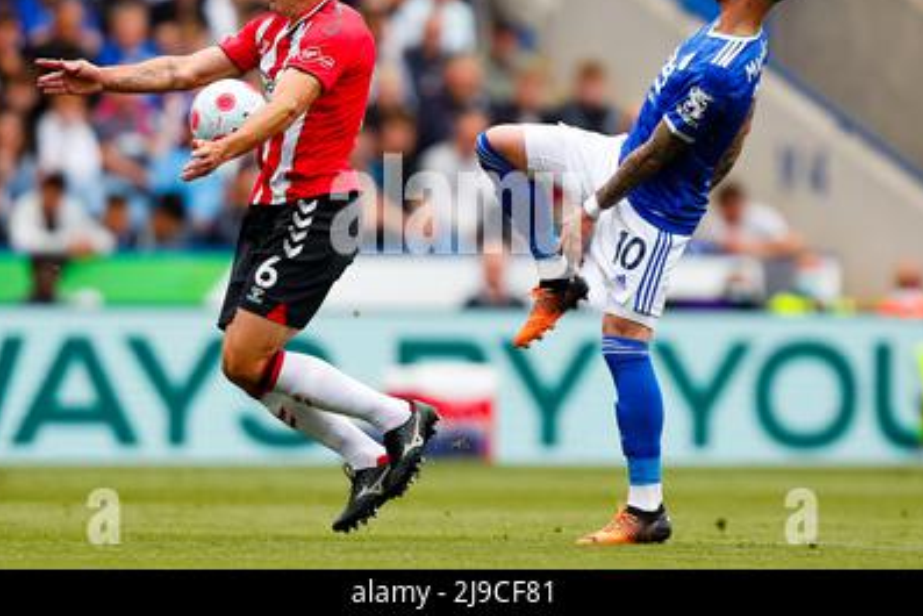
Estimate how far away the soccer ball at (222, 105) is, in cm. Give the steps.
Endpoints: (190, 132), (263, 95)
True size: about 36.4 cm
Apparent size = sqrt((263 - 190)^2 + (132 - 95)^2) = 82 px
Focal length: about 2550 px
Depth = focal length * true size / apparent size = 2550 * 36.4 / 82 = 1132.0 cm
